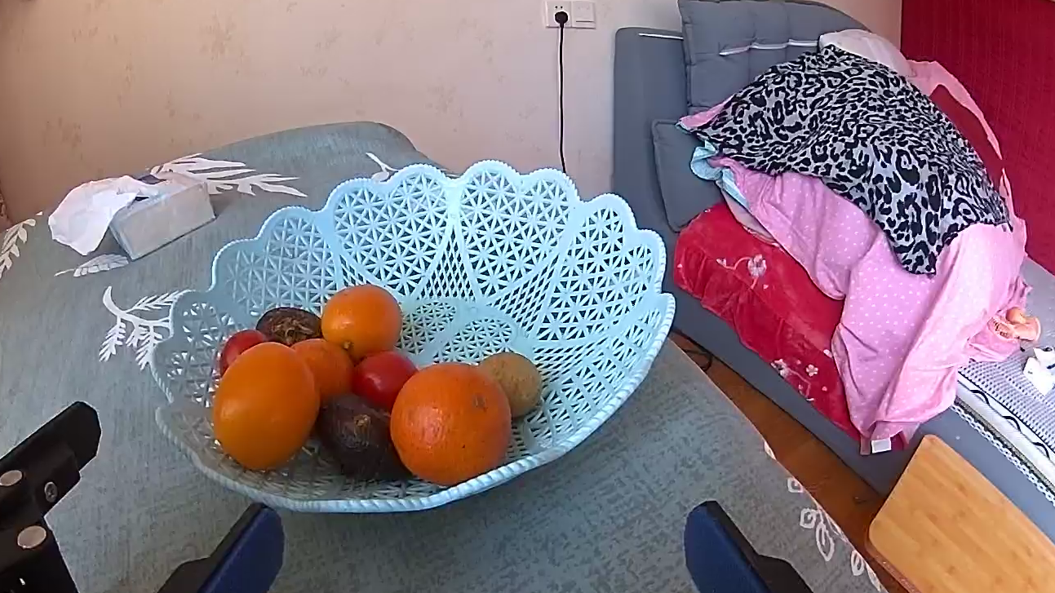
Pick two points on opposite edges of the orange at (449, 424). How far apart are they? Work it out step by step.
Actual size ≈ 3.7 cm
Endpoints: (390, 424), (510, 424)
Apparent size = 510 - 390 = 120 px
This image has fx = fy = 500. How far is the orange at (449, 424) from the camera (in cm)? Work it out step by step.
Depth = focal length × actual size / apparent size = 500 × 3.7 / 120 = 15.4 cm
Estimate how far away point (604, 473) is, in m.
0.176
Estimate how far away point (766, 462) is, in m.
0.185
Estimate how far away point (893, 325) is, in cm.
77.7
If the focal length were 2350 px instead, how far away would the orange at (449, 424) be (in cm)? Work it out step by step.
Depth = focal length × actual size / apparent size = 2350 × 3.7 / 120 = 72.5 cm
